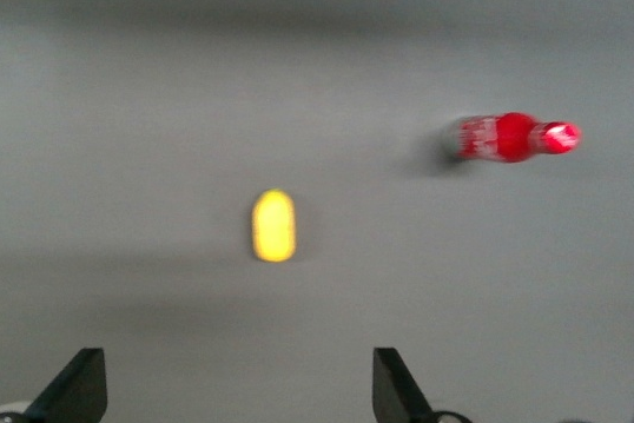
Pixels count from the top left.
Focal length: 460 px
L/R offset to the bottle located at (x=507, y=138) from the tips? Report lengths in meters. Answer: Maybe 0.243 m right.
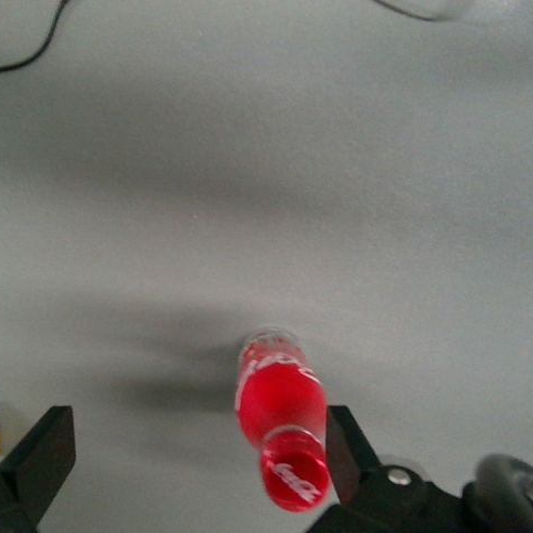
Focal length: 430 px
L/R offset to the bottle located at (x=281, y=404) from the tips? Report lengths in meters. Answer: Maybe 0.037 m right.
